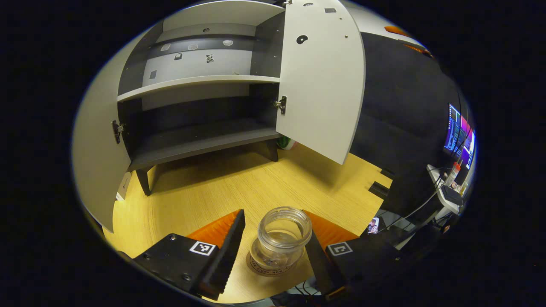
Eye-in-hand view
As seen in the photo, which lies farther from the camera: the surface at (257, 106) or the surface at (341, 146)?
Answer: The surface at (257, 106)
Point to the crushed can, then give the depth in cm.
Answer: Not in this picture
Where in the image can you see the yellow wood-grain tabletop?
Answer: (213, 192)
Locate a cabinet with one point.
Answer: (200, 145)
